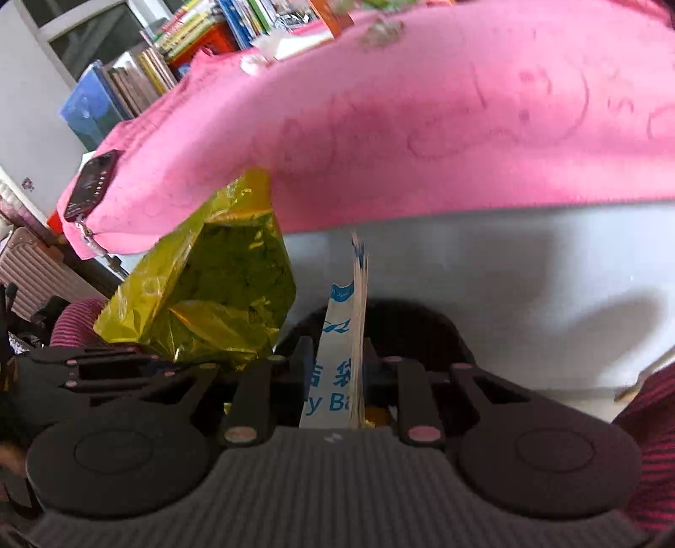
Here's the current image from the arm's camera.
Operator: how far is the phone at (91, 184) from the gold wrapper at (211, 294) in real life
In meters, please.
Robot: 0.444
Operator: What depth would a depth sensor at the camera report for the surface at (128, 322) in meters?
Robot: 0.128
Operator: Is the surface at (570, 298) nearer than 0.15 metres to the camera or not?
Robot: no
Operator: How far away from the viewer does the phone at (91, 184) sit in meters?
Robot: 0.393
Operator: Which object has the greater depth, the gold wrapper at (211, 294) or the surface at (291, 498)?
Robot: gold wrapper at (211, 294)
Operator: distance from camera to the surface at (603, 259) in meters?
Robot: 0.207
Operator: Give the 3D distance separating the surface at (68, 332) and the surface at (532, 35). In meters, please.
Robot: 0.511
